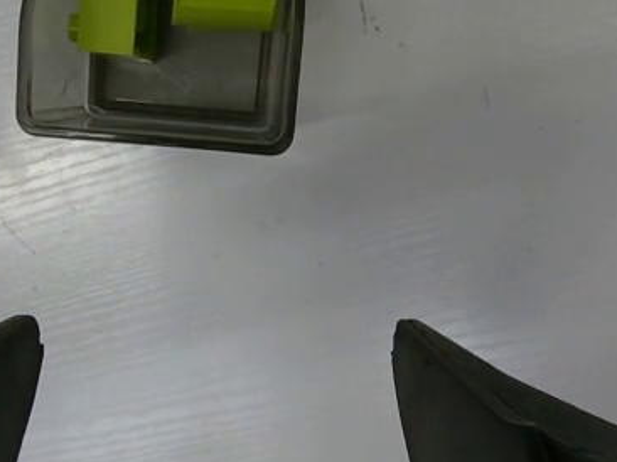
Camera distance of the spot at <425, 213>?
26.5 centimeters
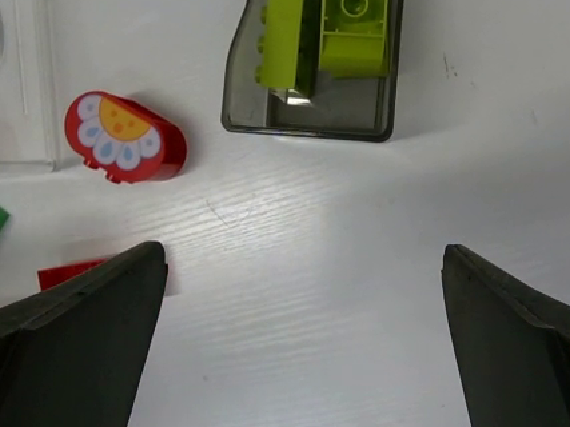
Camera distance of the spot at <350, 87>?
29.6 centimeters
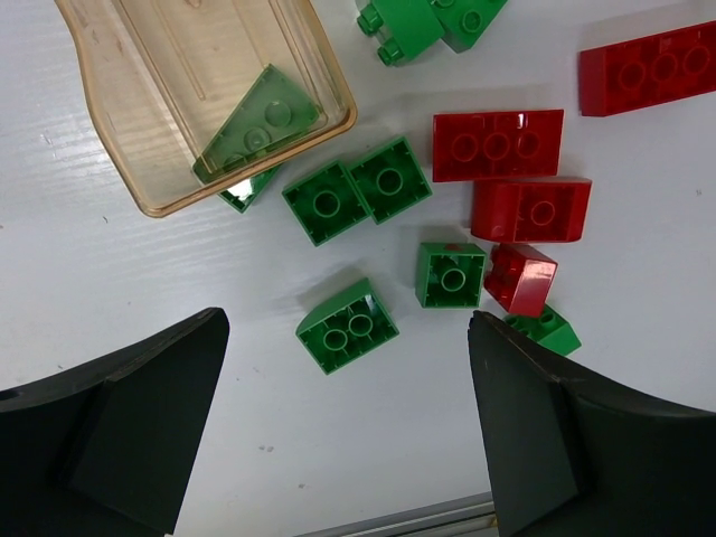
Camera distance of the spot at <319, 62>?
20.4 centimeters
